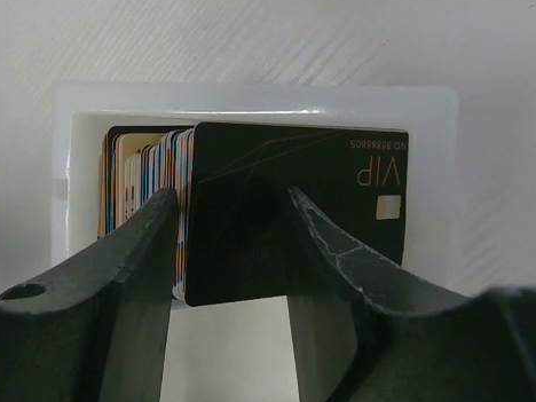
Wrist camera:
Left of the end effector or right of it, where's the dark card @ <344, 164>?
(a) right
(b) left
a
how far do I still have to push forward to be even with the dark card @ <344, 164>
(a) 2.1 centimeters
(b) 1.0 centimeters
b
